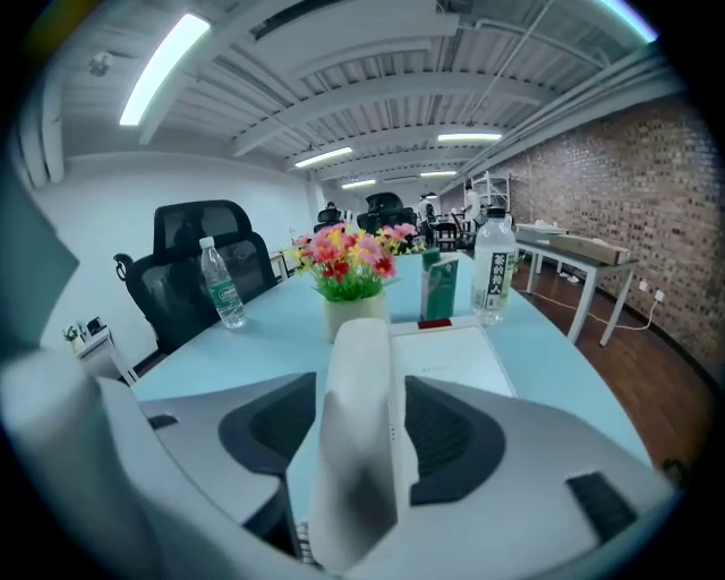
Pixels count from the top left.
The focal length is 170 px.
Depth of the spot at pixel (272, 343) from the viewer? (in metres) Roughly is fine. about 0.30 metres
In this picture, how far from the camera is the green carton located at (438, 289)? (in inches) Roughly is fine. about 10 inches
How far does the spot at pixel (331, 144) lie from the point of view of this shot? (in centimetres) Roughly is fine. about 312 centimetres
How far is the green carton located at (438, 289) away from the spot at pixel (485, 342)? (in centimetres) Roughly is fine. about 11 centimetres
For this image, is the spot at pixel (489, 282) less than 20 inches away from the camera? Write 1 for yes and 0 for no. 1
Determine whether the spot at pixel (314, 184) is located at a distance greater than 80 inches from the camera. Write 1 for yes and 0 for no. 1
